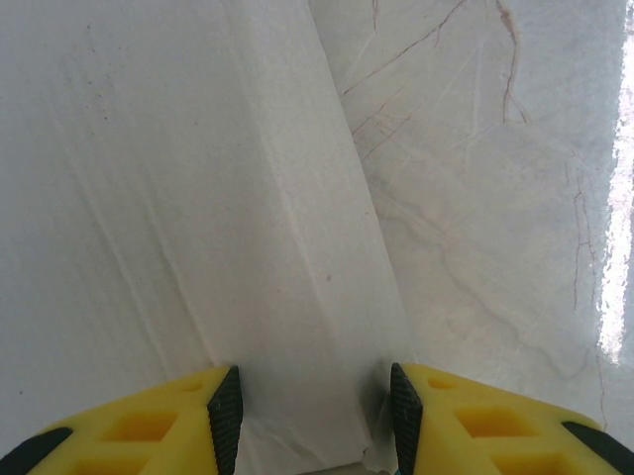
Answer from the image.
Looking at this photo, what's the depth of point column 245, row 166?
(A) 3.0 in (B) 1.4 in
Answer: (A)
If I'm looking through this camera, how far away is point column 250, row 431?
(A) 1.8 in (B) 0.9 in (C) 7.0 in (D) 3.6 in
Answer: (D)
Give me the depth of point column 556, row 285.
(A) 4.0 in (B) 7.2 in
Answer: (A)
